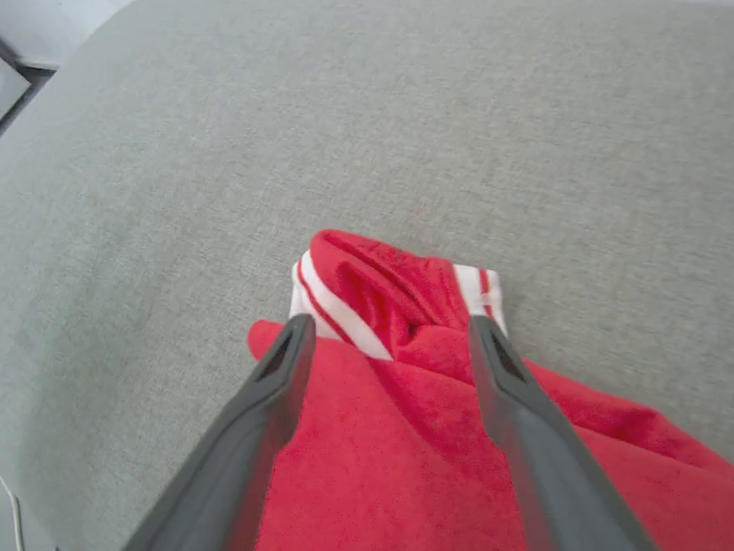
[request] Compute the depth of the spot at pixel (169, 427) in camera coordinates.
[reply] 22.0 centimetres
[request] If I'm looking through this camera, how far away is the jersey seen at (395, 472)?
[reply] 15.4 centimetres
[request] Please report the distance between the lens and the spot at pixel (357, 122).
[reply] 25.9 centimetres
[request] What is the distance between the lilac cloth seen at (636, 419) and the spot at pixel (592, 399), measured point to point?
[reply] not visible
